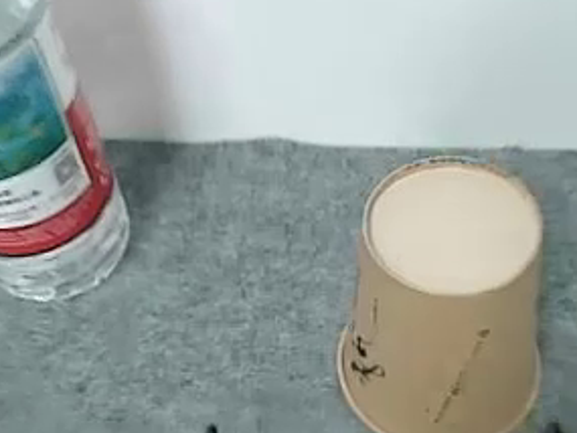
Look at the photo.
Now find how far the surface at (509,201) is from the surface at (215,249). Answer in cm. About 15 centimeters, straight-line.
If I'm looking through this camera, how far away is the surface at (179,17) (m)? It's 0.37 meters away.
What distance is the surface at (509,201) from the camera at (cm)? Depth: 28 centimeters.
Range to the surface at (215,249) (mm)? The depth is 384 millimeters.
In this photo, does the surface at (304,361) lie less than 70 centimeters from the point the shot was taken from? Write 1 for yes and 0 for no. 1
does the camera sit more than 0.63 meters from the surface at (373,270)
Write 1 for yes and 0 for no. 0
